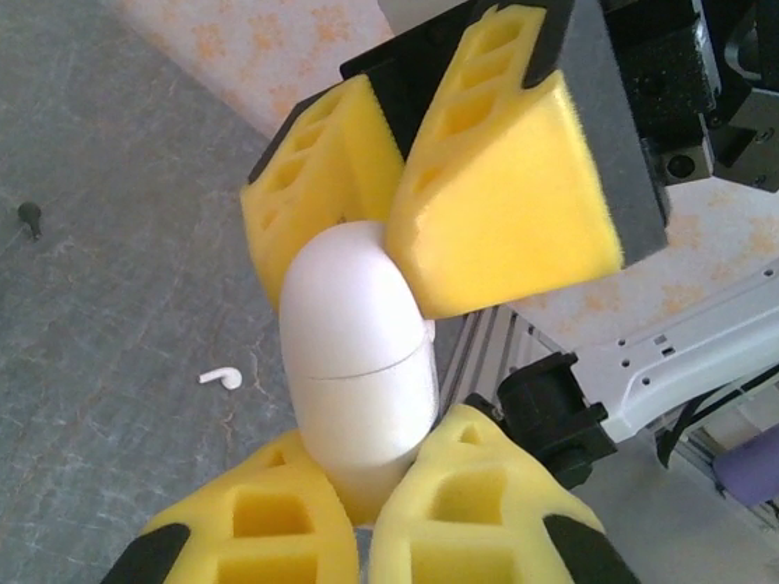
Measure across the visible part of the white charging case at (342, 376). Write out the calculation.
Real span ≈ 2.2 cm
Edge pixels: (290, 389), (433, 356)
Span in the image = sqrt((433 - 290)^2 + (389 - 356)^2) = 147 px
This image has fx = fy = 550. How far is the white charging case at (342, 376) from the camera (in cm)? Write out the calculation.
Depth = focal length * real span / span in the image = 550 * 2.2 / 147 = 8.2 cm
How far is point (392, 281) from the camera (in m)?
0.078
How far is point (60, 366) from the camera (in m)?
0.369
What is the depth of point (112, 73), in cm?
64.4
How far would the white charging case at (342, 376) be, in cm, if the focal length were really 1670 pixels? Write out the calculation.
Depth = focal length * real span / span in the image = 1670 * 2.2 / 147 = 25.0 cm
